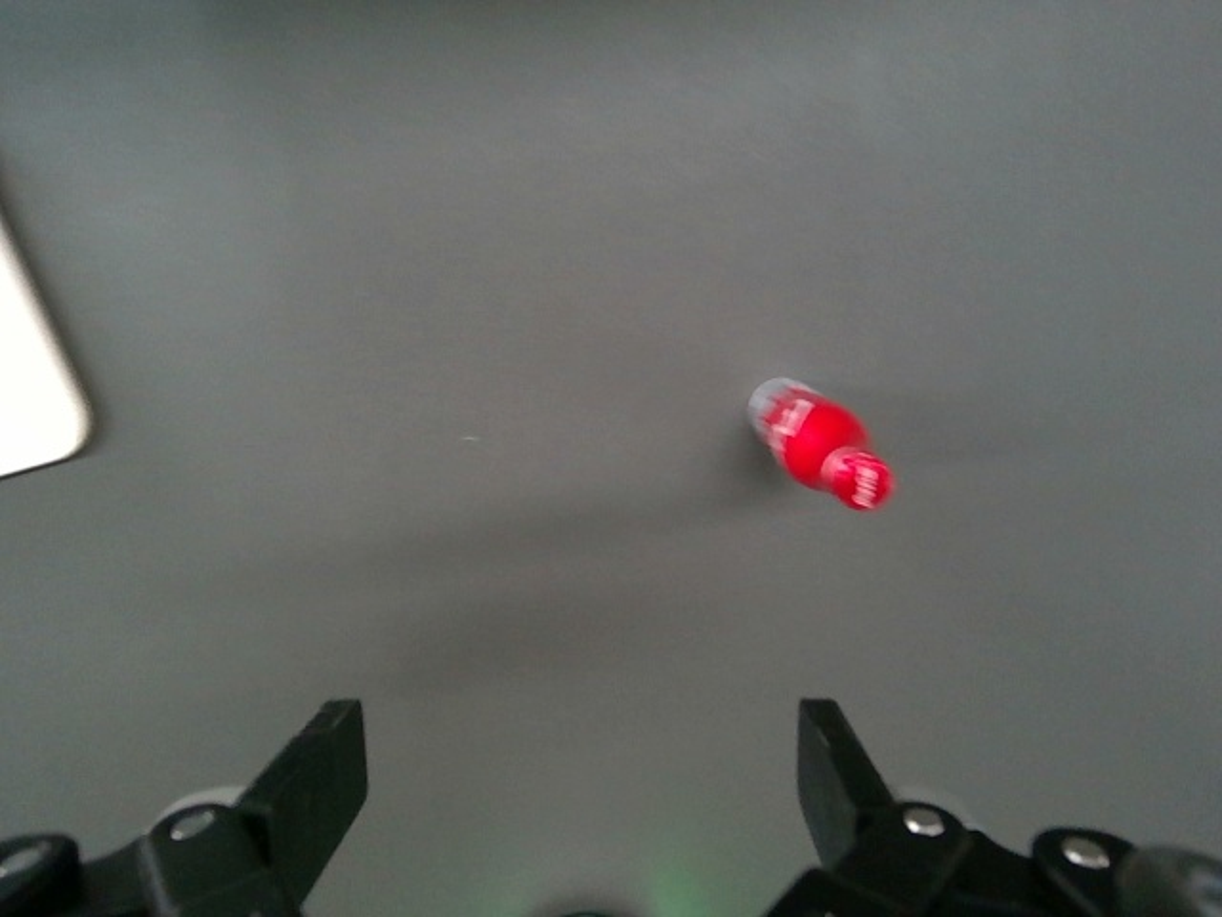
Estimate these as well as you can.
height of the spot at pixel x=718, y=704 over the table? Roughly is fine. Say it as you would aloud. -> Zero centimetres
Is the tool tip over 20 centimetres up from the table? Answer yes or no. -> Yes
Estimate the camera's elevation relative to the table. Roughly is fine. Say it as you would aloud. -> Fifty-three centimetres
